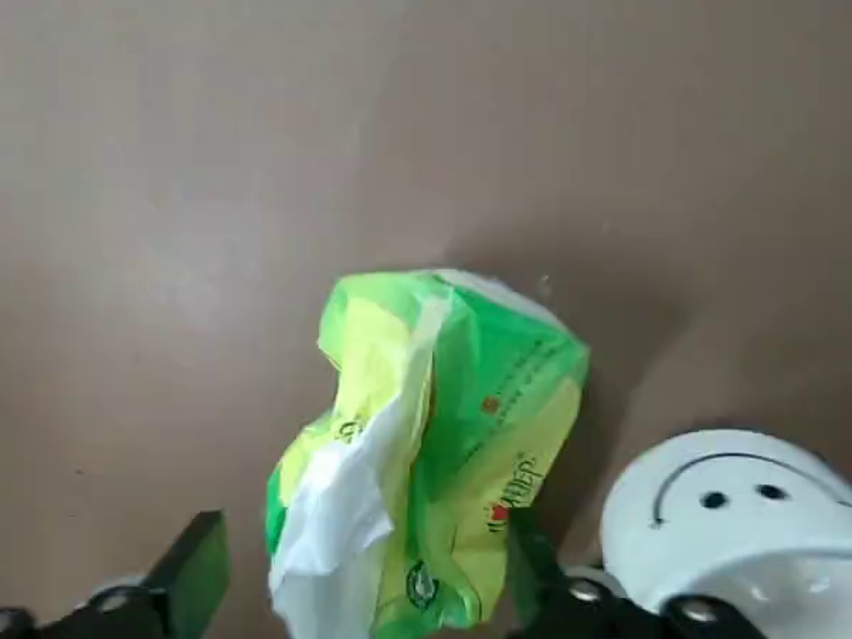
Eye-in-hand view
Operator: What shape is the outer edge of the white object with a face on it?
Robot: Its visible outer edge is rounded.
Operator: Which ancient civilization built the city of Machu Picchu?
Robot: The Inca civilization built Machu Picchu.
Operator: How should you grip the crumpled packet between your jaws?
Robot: Gently, so it doesn't tear.
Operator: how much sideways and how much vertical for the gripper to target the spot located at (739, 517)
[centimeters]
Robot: Right: 9.7 cm; up: 0.7 cm
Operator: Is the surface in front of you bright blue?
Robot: No, the surface is brown.
